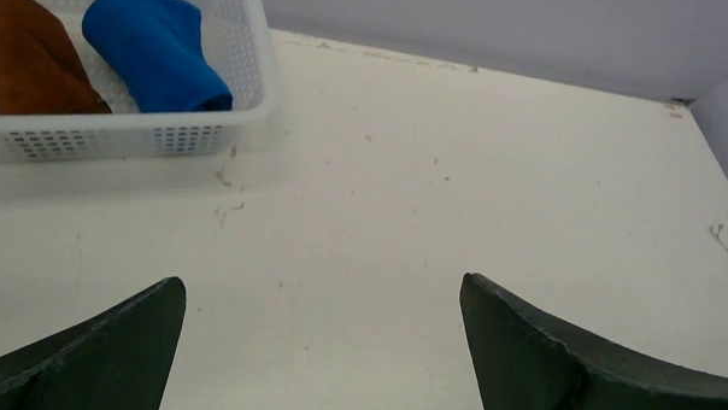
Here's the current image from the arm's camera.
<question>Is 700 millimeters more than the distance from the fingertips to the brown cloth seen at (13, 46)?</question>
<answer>yes</answer>
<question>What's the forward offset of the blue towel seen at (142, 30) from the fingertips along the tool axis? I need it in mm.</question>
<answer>342 millimeters</answer>
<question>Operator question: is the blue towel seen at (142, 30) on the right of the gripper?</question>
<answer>no</answer>
